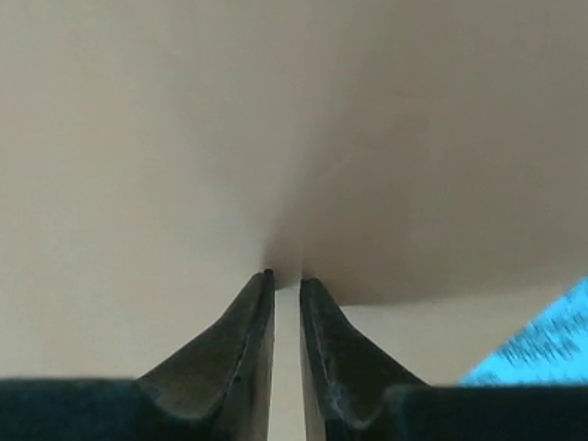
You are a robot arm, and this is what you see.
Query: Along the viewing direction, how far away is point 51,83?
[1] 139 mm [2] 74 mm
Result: 1
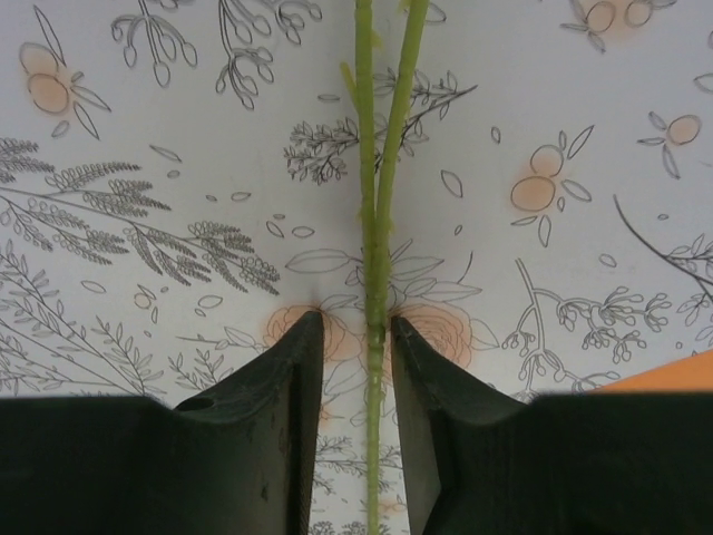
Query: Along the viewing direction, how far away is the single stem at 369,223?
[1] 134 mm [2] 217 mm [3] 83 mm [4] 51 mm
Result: 1
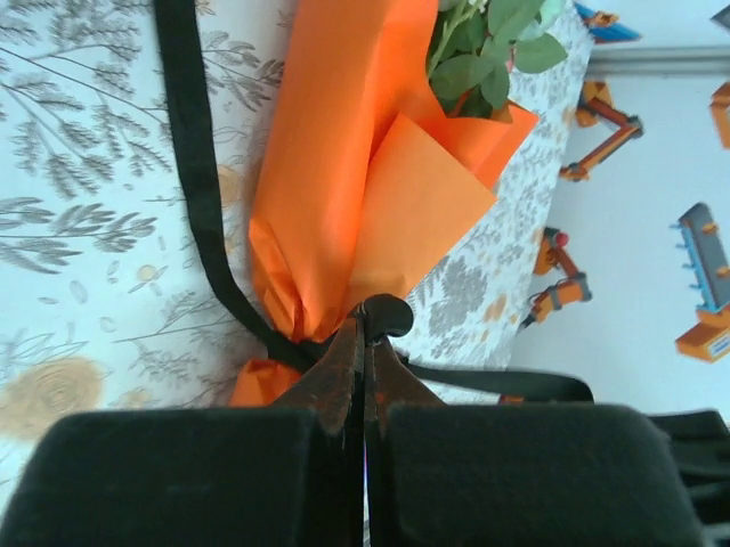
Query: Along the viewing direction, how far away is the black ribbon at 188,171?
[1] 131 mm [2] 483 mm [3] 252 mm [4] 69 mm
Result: 3
